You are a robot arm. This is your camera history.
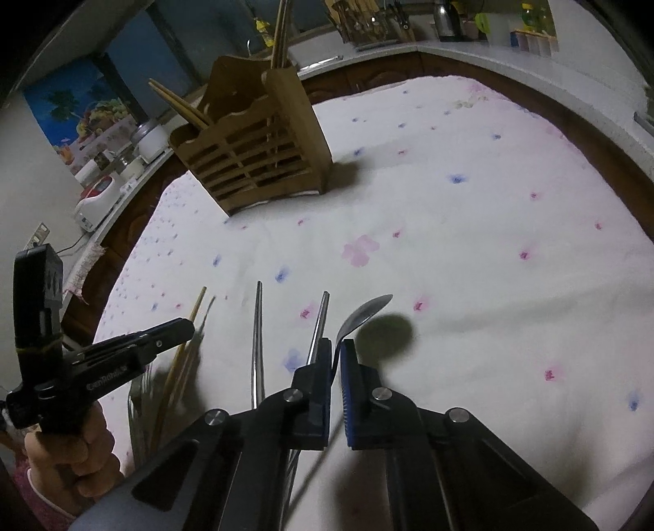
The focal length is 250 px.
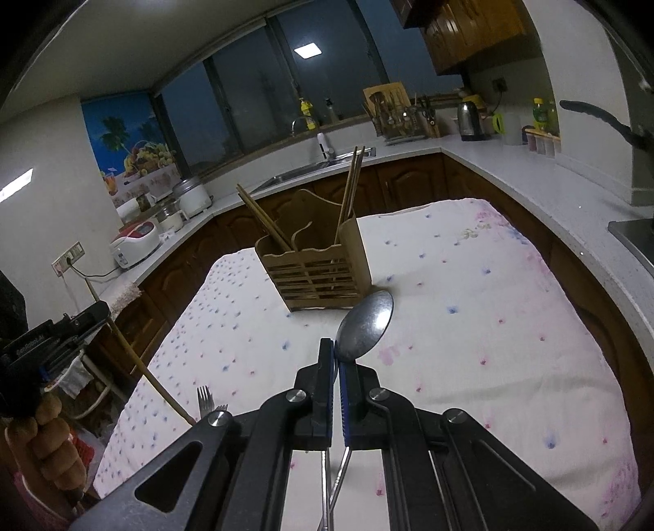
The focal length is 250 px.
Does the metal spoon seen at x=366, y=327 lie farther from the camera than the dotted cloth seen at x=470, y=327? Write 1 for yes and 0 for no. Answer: 0
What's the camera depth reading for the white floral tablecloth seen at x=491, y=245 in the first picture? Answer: 14.4 cm
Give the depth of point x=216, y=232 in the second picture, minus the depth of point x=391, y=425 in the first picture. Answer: 145.7 cm
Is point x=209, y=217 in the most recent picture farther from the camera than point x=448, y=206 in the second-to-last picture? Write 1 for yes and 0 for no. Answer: 1
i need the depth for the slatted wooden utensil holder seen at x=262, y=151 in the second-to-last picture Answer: 22.1 cm
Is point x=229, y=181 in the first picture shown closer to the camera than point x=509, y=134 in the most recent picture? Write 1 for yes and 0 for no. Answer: 1
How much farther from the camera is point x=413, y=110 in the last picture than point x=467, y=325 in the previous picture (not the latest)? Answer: 116.0 cm
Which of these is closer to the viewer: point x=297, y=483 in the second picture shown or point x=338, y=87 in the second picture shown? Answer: point x=297, y=483 in the second picture shown
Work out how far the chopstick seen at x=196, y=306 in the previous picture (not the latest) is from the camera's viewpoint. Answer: 21.8 cm
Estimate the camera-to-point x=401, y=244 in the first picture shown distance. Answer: 17.4 cm
